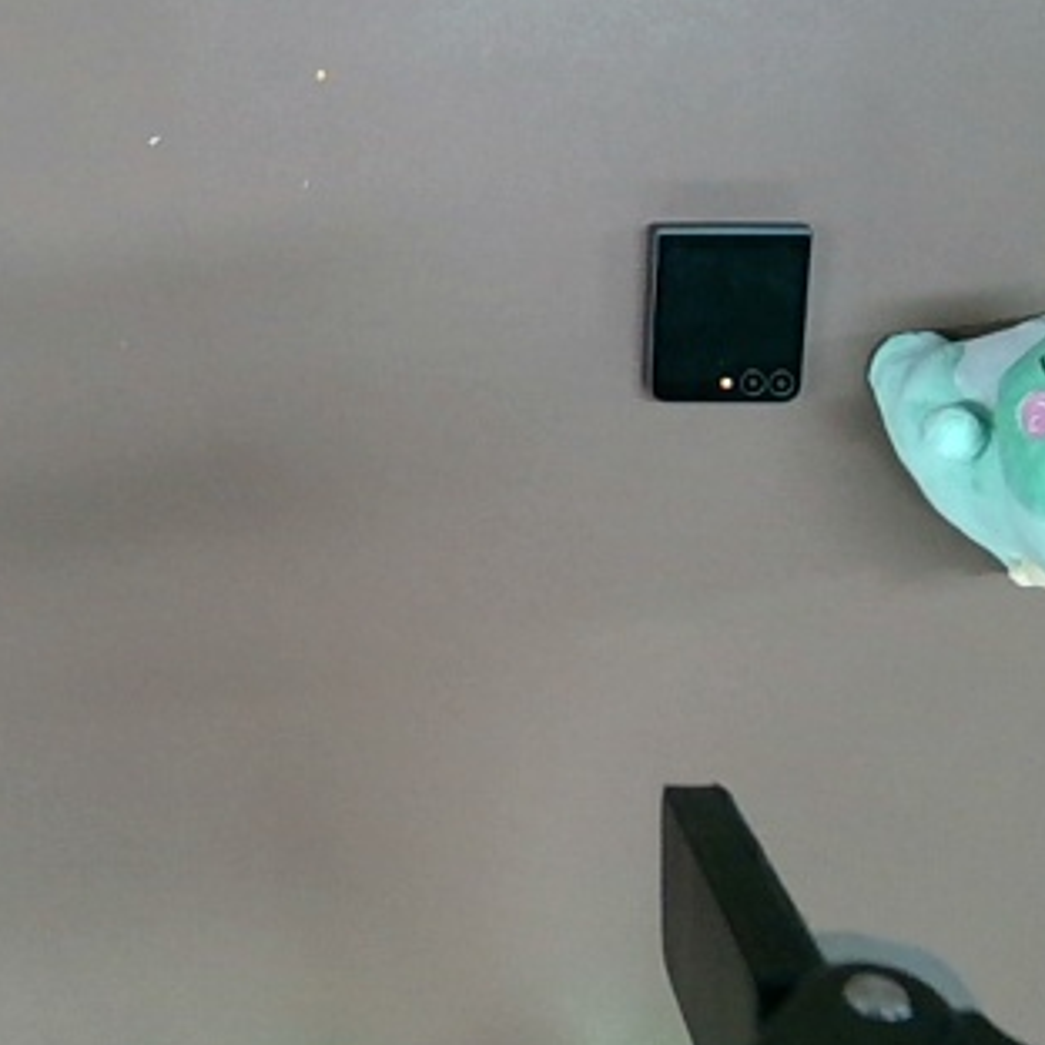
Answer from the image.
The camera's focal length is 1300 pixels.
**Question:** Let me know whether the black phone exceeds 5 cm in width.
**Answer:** yes

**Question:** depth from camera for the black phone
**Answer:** 59.6 cm

